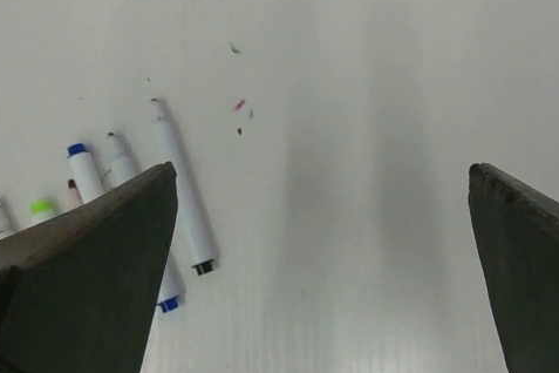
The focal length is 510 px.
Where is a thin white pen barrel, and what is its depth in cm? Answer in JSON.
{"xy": [189, 209], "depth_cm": 22.9}
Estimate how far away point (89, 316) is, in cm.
9.4
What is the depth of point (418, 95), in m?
0.250
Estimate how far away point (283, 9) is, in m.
0.259
